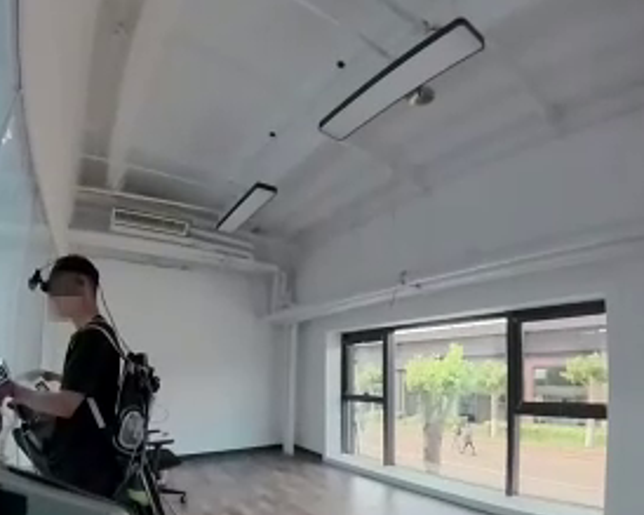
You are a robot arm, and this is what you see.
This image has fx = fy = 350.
point 501,368 range from camera - 2.65 m
point 365,495 range from camera - 2.76 m
sensor-to-point 504,281 distance - 2.72 m
point 198,259 vs point 612,316 nearer - Point 612,316
relative depth point 280,408 wrt point 189,125 - 1.44 m
3D distance between point 504,281 and point 612,316 - 0.97 m
